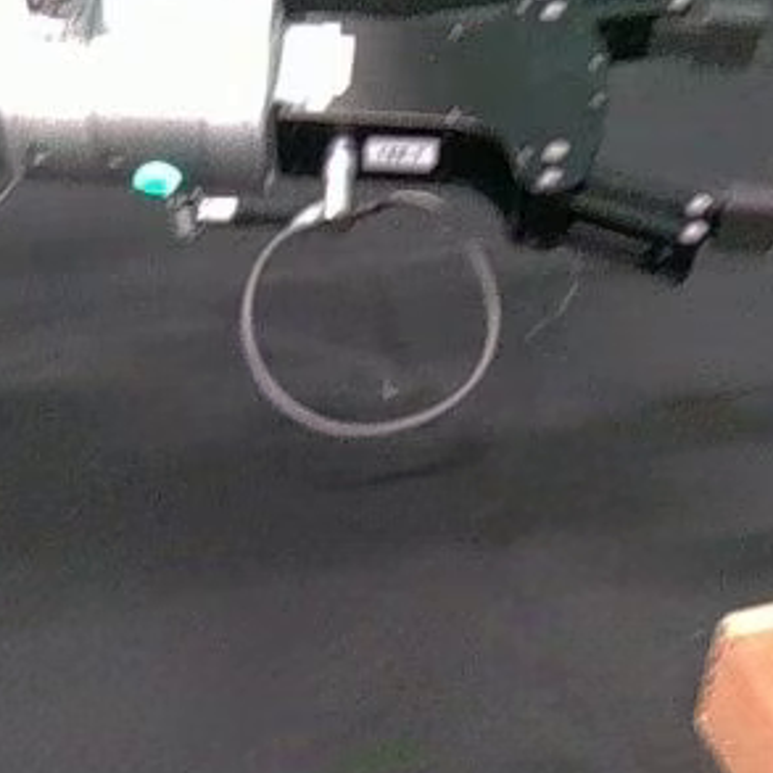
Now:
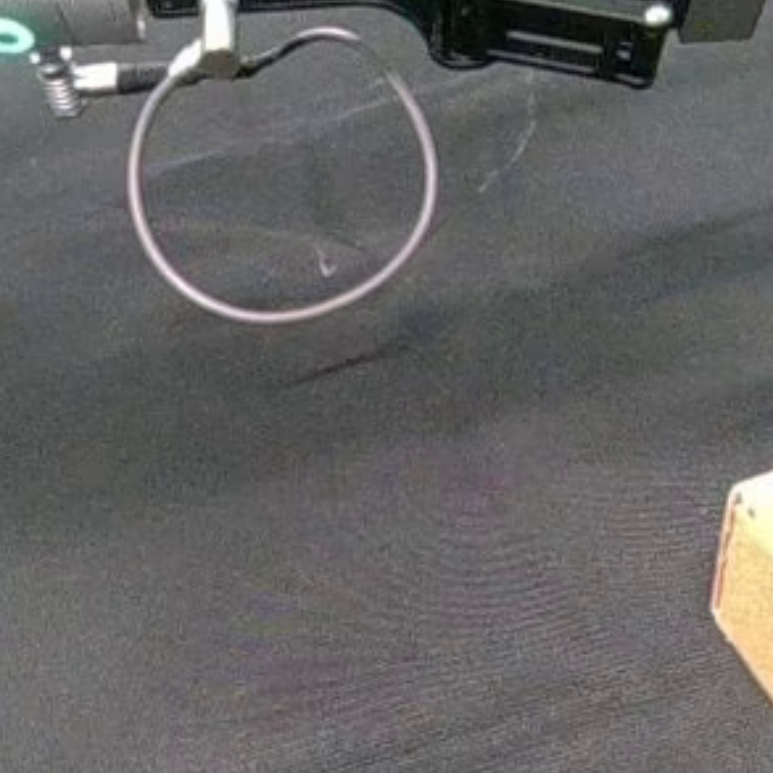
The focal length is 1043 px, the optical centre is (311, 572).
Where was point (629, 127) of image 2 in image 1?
[658, 300]
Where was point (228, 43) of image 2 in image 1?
[343, 208]
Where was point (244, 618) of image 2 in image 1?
[300, 681]
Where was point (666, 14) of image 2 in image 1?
[701, 230]
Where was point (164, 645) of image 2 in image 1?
[230, 696]
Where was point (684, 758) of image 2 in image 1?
out of view
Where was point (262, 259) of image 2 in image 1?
[332, 375]
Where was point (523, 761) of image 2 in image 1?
out of view
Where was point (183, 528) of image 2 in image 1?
[251, 599]
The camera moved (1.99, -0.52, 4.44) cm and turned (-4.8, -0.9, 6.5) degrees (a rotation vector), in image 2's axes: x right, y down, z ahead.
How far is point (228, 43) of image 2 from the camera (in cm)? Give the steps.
In image 1: (343, 208)
Lens distortion: small
With the camera's turn undone = (343, 208) rotated by (4.8, 0.9, -6.5) degrees = (313, 105)
Disparity in x = 313 − 228 = 85 px
Pixels from centre = 313 − 311 = 2 px
Depth = (focal length × move right − pixels from centre × move ahead) / disparity = (1043 × 1.99 − 2 × 4.44) / 85 = (2075.57 − 8.88) / 85 = 2066.69 / 85 = 24.3 cm
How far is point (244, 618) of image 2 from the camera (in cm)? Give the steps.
In image 1: (300, 681)
Lens distortion: small
With the camera's turn undone = (300, 681) rotated by (4.8, 0.9, -6.5) degrees = (324, 593)
Disparity in x = 324 − 244 = 80 px
Pixels from centre = 324 − 311 = 13 px
Depth = (focal length × move right − pixels from centre × move ahead) / disparity = (1043 × 1.99 − 13 × 4.44) / 80 = (2075.57 − 57.72) / 80 = 2017.85 / 80 = 25.2 cm
